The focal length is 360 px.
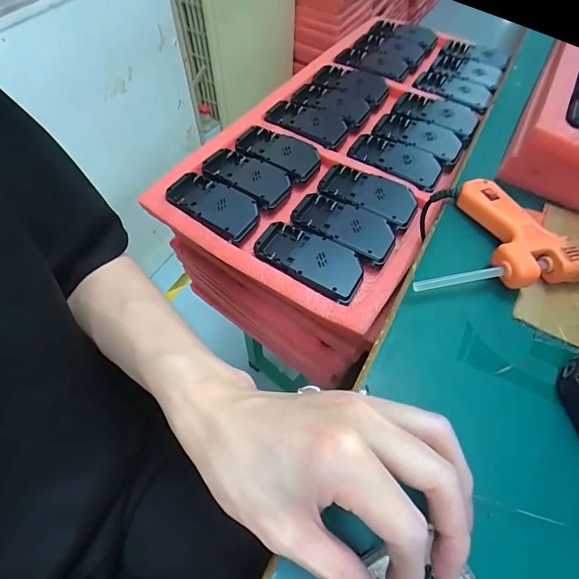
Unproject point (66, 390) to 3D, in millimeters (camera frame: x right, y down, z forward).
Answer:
(-186, 84, 299)

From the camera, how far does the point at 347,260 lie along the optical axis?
1.202 ft

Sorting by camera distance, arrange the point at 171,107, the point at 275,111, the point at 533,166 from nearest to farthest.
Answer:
1. the point at 533,166
2. the point at 275,111
3. the point at 171,107

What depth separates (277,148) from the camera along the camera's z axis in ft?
1.506

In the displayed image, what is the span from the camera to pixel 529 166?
327 millimetres

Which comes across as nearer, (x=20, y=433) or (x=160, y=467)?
(x=20, y=433)

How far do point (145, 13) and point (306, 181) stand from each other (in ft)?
2.194

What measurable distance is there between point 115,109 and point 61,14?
239mm

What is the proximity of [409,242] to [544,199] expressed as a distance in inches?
5.07

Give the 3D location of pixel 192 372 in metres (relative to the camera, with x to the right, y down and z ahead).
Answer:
(-0.059, 0.051, 0.218)

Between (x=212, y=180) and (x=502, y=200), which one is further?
(x=212, y=180)

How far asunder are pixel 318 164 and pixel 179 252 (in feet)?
0.770

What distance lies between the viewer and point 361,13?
1.749 metres

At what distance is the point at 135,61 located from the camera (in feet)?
2.938

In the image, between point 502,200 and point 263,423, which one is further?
point 502,200

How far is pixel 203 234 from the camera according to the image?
1.282 feet

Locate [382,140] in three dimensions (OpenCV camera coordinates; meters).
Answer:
(0.124, -0.198, 0.476)

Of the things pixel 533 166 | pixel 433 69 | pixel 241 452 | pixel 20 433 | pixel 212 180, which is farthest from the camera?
pixel 433 69

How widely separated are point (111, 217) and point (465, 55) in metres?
0.607

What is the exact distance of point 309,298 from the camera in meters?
0.348

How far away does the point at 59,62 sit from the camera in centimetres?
102.4

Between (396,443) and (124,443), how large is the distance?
0.852ft

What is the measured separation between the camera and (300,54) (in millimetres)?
1532
